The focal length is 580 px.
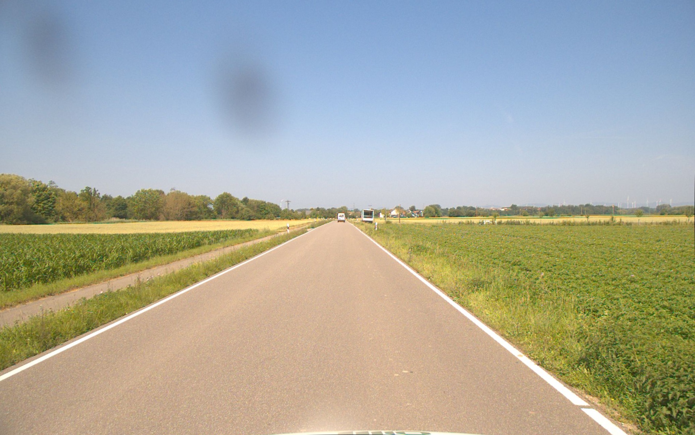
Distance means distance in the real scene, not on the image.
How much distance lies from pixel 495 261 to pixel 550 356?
1354 cm

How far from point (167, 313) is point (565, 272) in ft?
37.7

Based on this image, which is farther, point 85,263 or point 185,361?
point 85,263

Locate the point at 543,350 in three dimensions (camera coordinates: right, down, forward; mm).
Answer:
(2131, 1454, 6547)

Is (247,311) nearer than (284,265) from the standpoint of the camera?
Yes

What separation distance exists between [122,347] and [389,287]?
6492mm

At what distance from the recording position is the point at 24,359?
22.5 ft

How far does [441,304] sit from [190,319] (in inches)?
168

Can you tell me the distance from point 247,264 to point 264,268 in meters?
2.12

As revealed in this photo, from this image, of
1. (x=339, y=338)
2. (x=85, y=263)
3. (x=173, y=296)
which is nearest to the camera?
(x=339, y=338)

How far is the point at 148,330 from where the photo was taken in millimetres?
8436

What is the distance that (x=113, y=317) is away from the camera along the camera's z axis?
9605 millimetres

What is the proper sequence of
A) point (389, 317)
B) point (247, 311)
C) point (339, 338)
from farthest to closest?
point (247, 311) → point (389, 317) → point (339, 338)

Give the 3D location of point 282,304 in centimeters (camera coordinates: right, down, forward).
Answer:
(-125, 151, 1028)

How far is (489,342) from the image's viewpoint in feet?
24.1

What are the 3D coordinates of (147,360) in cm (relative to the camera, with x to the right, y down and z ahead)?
(-234, 158, 664)

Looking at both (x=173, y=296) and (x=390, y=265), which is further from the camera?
(x=390, y=265)

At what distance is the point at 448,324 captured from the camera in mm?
8366

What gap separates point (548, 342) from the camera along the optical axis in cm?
686

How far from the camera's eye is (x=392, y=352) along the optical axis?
21.9ft

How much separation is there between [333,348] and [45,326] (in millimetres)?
3969

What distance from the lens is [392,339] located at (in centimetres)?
736

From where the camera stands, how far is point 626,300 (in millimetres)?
11232
